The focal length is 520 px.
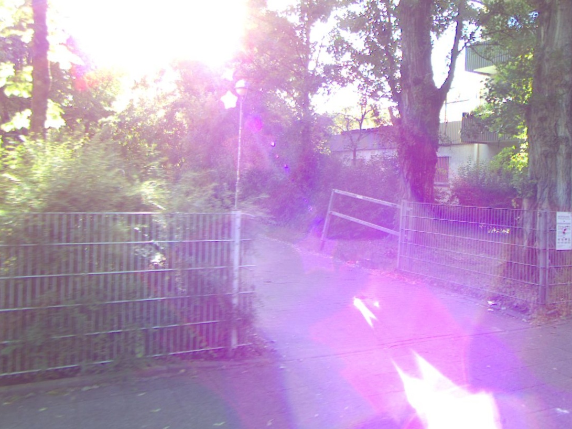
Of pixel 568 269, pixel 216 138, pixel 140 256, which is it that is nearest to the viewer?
pixel 140 256

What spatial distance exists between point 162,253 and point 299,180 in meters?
9.07

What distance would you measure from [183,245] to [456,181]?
9.87 meters

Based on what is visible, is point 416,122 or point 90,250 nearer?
point 90,250

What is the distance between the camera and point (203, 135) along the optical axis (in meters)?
20.7

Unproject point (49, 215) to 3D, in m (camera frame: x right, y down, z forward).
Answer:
(-1.62, 0.00, 3.59)

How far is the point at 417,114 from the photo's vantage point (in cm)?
1046

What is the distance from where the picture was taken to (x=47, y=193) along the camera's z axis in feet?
12.5

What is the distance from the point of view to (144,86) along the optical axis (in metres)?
30.4

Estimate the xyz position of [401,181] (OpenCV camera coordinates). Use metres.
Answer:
(2.45, -0.68, 10.85)

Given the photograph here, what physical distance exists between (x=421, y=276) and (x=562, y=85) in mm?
3329

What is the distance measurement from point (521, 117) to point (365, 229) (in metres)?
5.38

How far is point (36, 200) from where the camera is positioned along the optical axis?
3598 mm

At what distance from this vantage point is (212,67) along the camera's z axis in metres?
16.8

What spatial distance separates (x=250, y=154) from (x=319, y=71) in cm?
516

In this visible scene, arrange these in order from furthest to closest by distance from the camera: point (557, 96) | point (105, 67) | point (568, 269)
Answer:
point (105, 67), point (557, 96), point (568, 269)

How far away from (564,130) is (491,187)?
4.65 m

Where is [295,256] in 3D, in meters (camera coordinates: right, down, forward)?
(0.18, 0.68, 8.78)

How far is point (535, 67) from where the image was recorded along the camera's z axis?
752 cm

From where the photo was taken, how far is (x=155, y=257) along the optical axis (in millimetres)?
4292

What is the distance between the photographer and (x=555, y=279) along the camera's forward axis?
21.3ft

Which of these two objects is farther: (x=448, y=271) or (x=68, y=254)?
(x=448, y=271)

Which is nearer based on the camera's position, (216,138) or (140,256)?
(140,256)
